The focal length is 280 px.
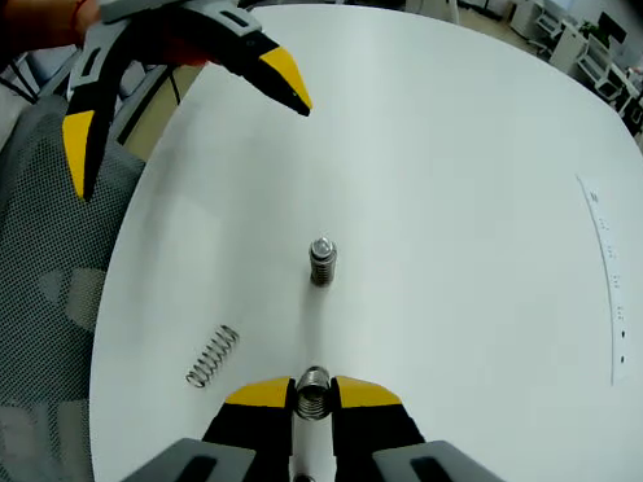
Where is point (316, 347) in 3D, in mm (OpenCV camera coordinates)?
(-3, 76, 183)

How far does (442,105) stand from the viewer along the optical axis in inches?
11.48

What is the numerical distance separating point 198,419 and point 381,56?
0.489 m

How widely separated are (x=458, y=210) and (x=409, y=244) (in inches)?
2.54

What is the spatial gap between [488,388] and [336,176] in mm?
226

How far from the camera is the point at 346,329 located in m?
0.189

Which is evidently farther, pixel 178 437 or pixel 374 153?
pixel 374 153

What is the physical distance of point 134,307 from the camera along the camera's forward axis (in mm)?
191

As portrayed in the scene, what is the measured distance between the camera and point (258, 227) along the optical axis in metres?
0.222

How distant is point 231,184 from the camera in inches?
9.44

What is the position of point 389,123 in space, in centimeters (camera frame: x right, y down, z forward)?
(7.4, -12.8, 27.2)

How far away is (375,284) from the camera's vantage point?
202 mm

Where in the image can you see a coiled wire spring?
[311,395]

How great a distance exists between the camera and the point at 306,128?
0.878ft

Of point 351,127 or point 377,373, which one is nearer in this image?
point 377,373

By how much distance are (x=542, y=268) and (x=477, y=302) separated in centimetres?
9.5

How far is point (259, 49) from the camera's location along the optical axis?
0.135m

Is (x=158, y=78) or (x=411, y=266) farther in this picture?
(x=158, y=78)
